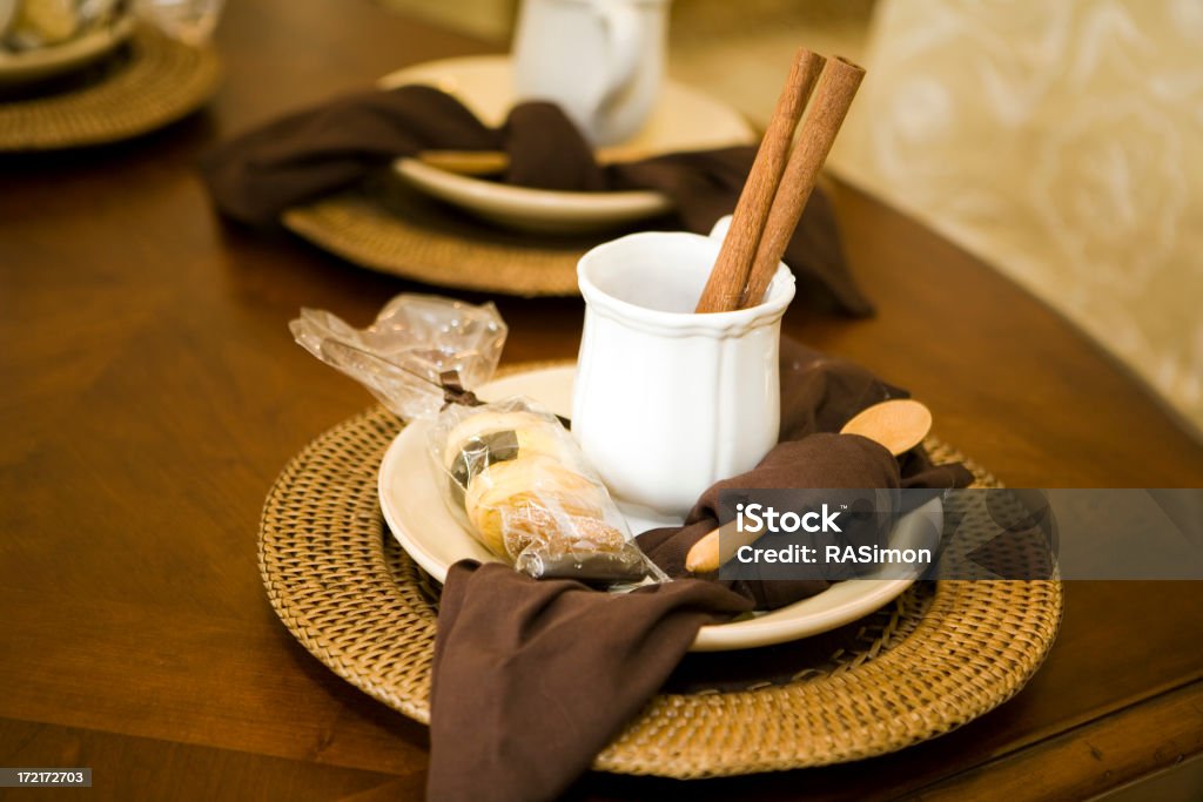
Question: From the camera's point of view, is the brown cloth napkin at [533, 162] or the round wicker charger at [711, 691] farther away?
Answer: brown cloth napkin

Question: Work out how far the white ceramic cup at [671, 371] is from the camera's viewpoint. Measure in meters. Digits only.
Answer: 0.718

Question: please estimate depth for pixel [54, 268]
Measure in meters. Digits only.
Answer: 1.015

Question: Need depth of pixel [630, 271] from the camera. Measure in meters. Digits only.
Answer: 0.756

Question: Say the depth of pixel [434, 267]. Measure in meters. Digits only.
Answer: 0.996

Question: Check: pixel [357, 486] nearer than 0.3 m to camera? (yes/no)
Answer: no

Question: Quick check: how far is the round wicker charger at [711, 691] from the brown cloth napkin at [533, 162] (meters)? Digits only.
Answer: 0.438

